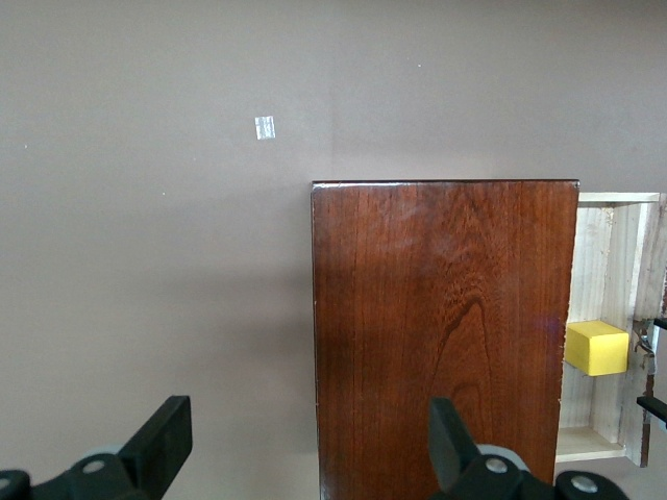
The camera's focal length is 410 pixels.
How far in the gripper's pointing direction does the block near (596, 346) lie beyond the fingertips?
29.6 centimeters.
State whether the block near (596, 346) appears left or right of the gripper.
Right, as far as I can tell.
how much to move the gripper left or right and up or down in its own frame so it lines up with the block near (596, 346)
You'd move 31.2 centimeters right and 7.1 centimeters down.
